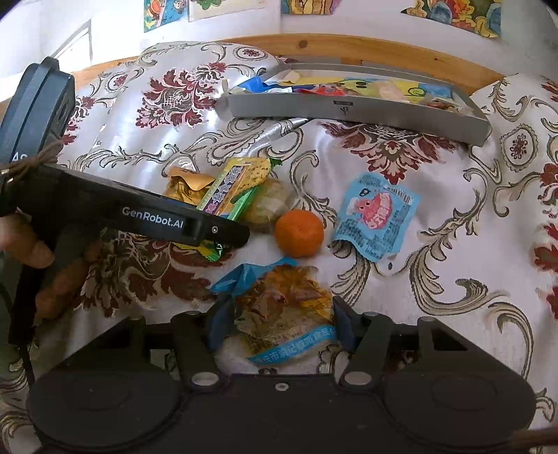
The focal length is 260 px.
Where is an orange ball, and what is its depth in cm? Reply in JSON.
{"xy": [299, 231], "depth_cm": 19.4}
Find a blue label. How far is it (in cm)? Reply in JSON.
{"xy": [279, 353], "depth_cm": 11.0}
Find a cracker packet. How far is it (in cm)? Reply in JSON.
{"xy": [376, 212], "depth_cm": 21.0}
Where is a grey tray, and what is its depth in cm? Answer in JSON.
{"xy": [473, 128], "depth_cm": 22.2}
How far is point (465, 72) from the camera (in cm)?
33.4
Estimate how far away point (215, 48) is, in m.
0.408
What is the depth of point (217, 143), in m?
0.336
